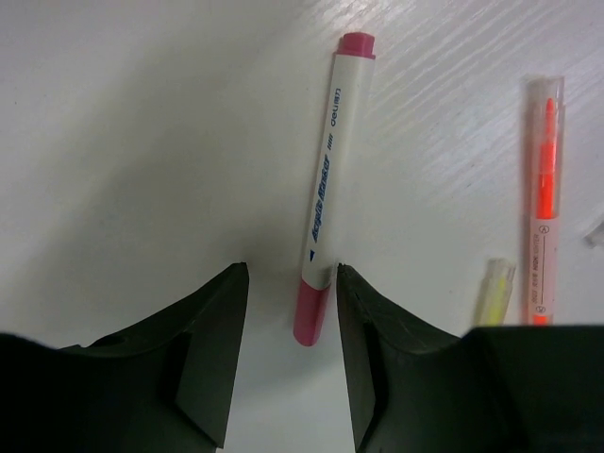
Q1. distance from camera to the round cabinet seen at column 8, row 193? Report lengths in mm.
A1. Not in the image.

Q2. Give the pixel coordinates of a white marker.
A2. column 326, row 180

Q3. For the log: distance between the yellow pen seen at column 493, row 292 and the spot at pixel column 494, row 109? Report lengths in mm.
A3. 81 millimetres.

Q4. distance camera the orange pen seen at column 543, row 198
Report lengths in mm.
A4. 146 millimetres.

